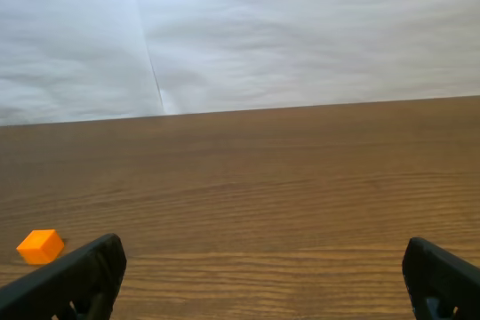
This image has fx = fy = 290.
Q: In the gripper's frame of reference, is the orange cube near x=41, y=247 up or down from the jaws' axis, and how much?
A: You'd move 6.0 in down.
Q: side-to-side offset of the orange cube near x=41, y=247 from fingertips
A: Just about 9.4 in left.
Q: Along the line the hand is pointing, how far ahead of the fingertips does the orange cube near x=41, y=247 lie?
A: I'd say 6.0 in.
